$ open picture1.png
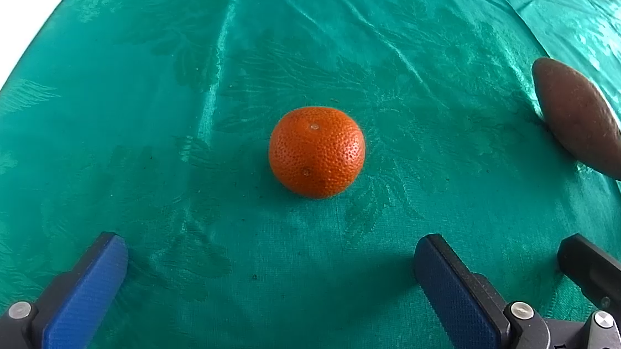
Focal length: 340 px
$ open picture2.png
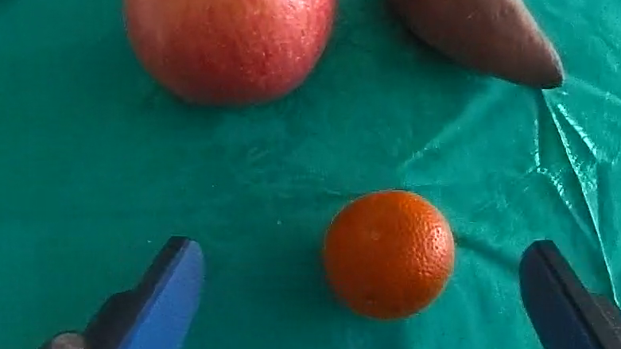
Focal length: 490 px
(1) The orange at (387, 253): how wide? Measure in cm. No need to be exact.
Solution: It measures about 3cm.
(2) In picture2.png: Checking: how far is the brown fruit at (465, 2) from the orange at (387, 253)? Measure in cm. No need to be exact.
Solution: Approximately 9cm.
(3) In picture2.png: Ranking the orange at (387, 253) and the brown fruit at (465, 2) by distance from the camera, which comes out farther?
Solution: That would be the brown fruit.
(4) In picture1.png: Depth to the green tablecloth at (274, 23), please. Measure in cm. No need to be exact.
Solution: Depth: 19cm.
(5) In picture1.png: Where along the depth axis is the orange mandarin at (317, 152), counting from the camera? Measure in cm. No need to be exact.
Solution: It's roughly 11cm from the lens.
